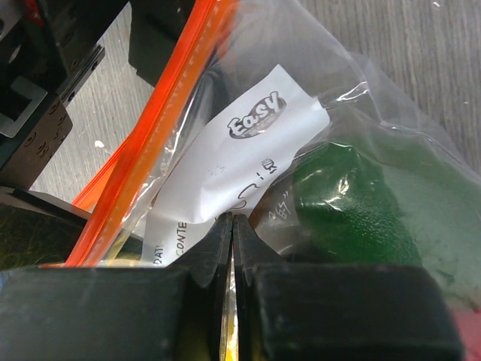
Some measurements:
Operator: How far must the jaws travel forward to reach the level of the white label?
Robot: 17 mm
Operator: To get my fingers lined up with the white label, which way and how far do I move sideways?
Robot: right: 8 mm
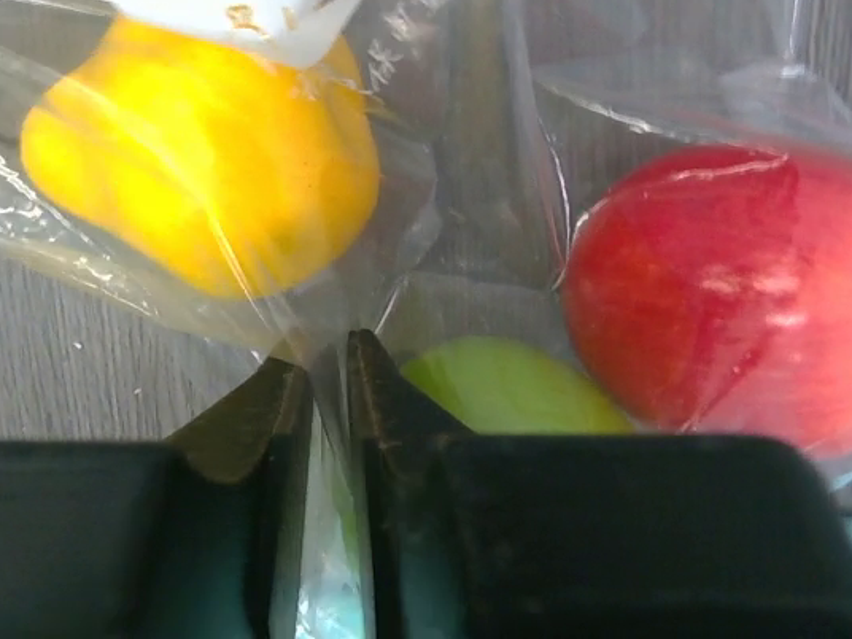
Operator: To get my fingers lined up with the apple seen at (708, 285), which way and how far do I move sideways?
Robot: right: 86 mm
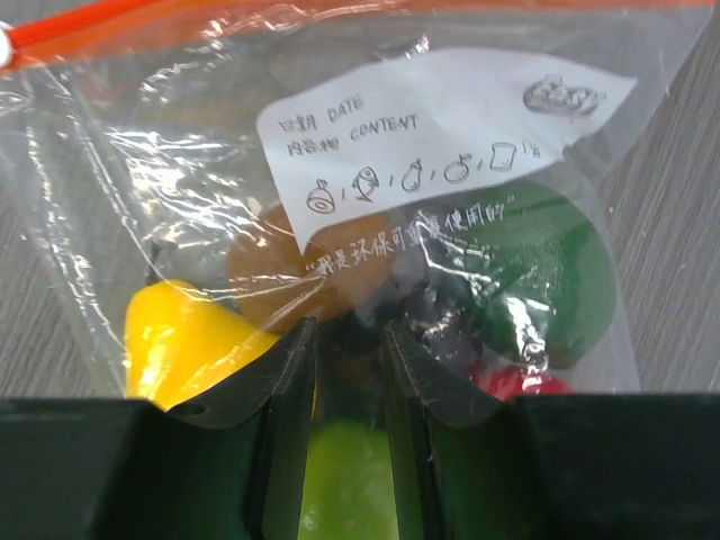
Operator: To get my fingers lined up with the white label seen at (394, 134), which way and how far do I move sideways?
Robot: right: 17 mm
